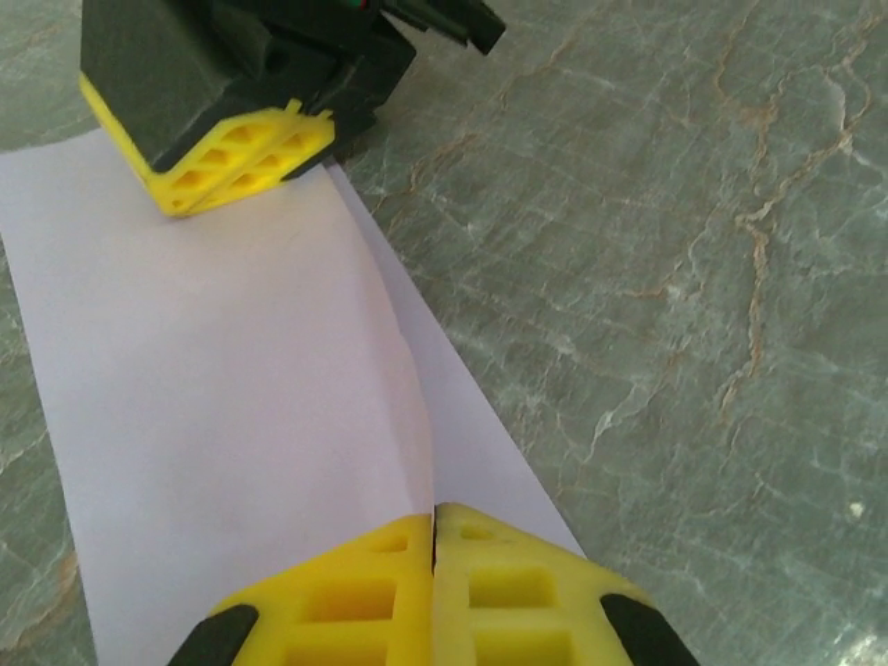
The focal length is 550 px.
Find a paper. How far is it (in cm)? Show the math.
Position in the image: (251, 380)
Opposite edges: (47, 418), (434, 321)
Apparent size = sqrt((434 - 47)^2 + (418 - 321)^2) = 399 px
Actual size: about 10.2 cm
Depth = focal length * actual size / apparent size = 550 * 10.2 / 399 = 14.1 cm
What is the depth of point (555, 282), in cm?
15.1
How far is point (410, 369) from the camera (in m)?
0.14
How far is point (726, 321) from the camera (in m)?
0.14
